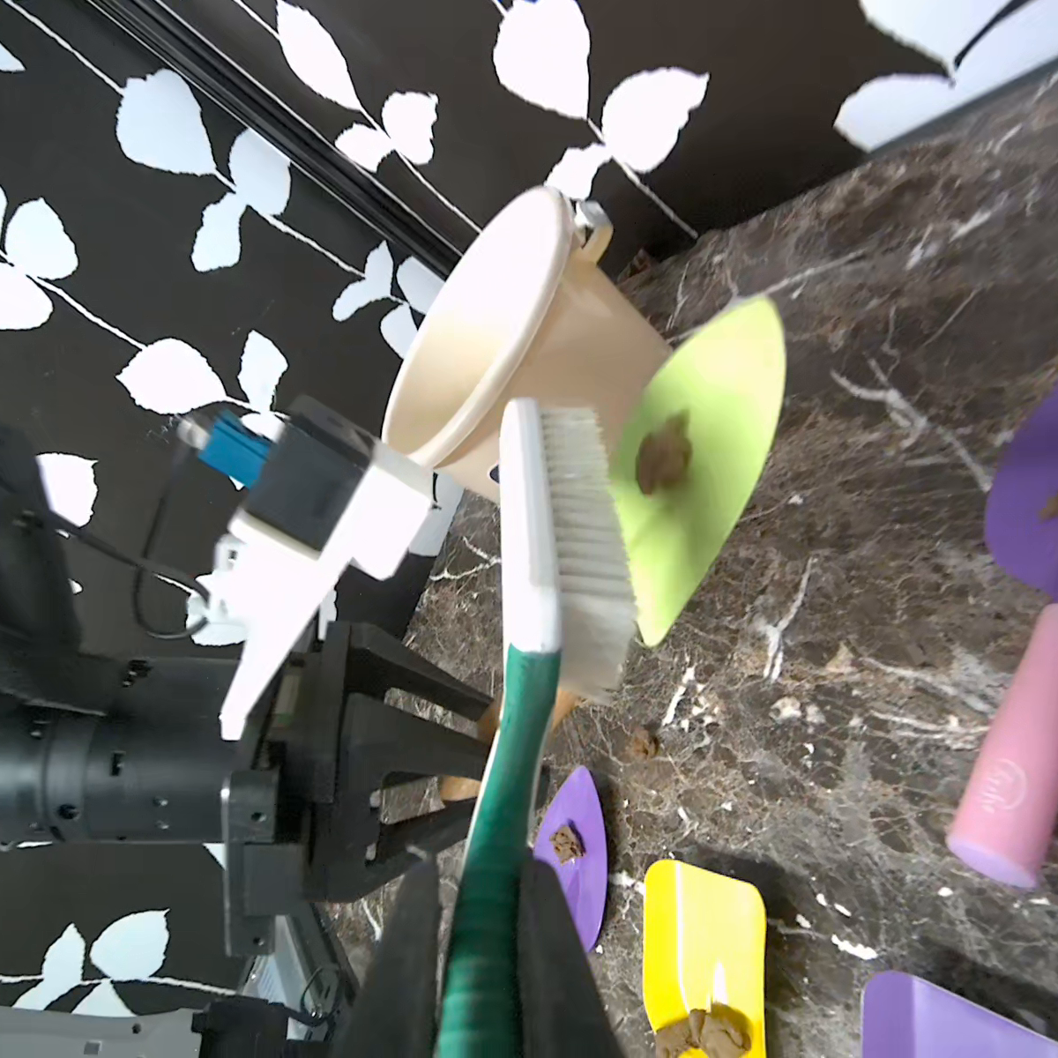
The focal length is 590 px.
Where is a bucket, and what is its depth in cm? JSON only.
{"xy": [532, 328], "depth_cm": 34.6}
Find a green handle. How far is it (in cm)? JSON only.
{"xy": [479, 1004], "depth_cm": 7.0}
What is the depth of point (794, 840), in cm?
29.0
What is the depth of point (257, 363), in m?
0.704
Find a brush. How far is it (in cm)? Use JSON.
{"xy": [567, 600], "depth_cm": 11.9}
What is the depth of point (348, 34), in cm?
55.6
